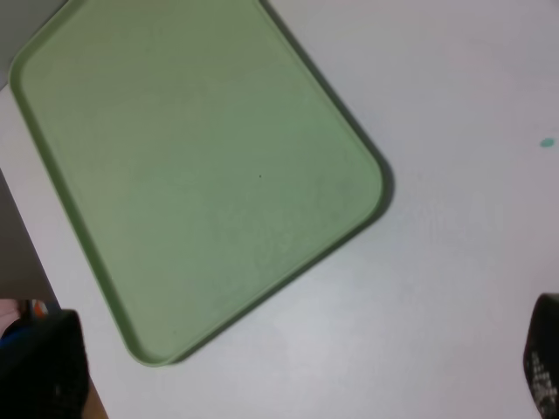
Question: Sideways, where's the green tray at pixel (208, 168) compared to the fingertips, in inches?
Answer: 2.7 in to the left.

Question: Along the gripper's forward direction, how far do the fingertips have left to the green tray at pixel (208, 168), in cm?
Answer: 34.3 cm.

